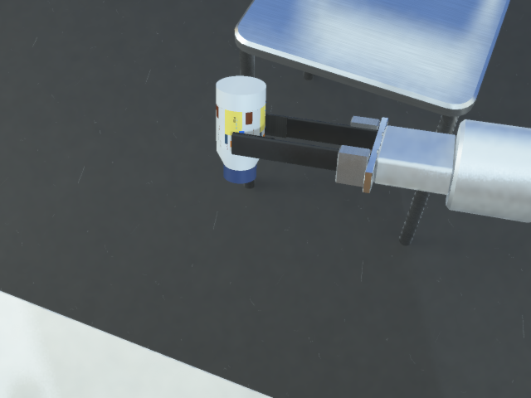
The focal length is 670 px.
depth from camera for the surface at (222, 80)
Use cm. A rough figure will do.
57
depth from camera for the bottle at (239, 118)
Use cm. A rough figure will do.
56
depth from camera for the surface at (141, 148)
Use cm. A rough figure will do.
162
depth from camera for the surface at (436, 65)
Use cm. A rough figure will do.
115
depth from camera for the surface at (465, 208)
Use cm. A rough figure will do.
53
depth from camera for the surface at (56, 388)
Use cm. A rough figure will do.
68
